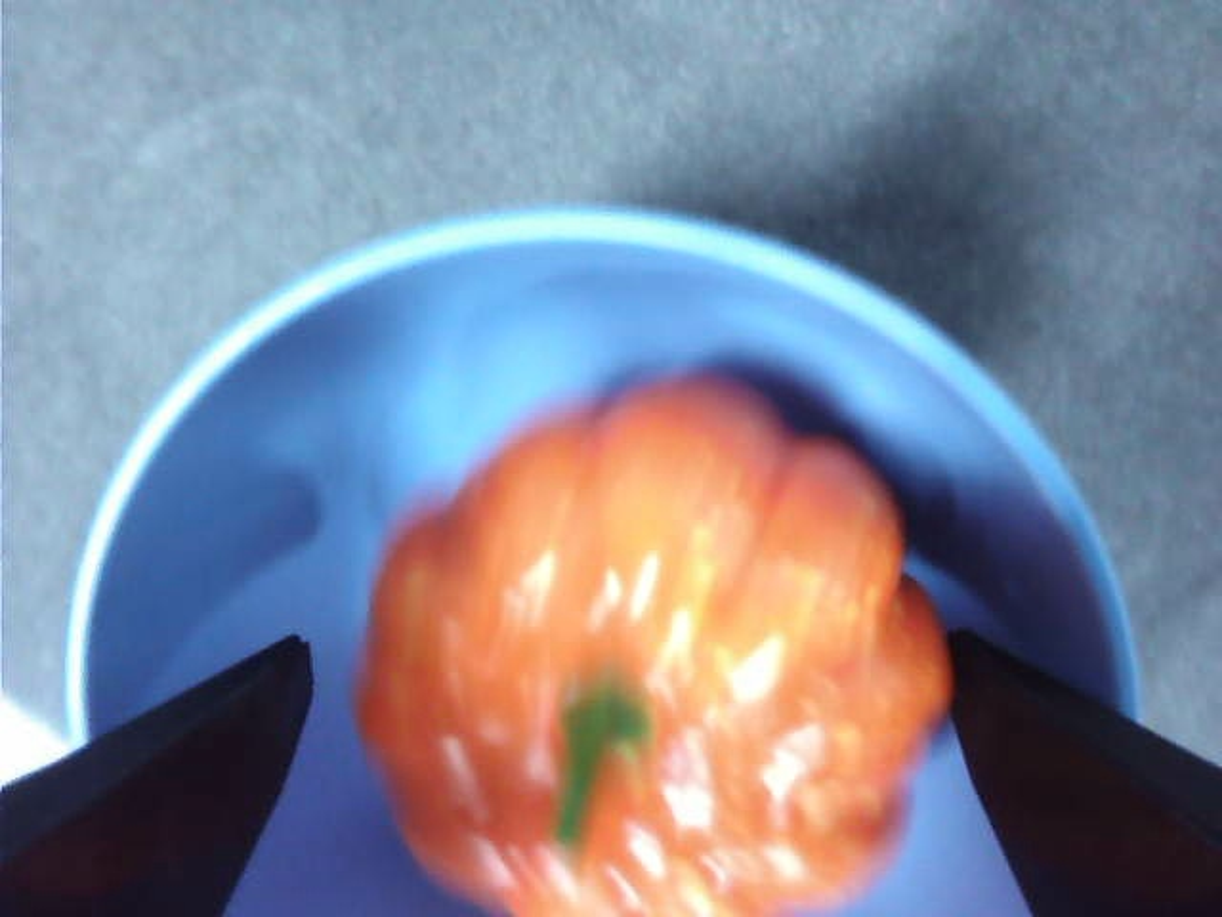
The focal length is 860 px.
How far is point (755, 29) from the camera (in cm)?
14.4
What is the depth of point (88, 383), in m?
0.168
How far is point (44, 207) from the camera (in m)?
0.163
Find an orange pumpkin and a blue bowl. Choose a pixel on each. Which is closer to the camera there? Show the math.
Orange pumpkin: at (655, 692), depth ≈ 10.5 cm
Blue bowl: at (363, 390), depth ≈ 13.0 cm
Compare the depths: 10.5 < 13.0
Closer to the camera: orange pumpkin
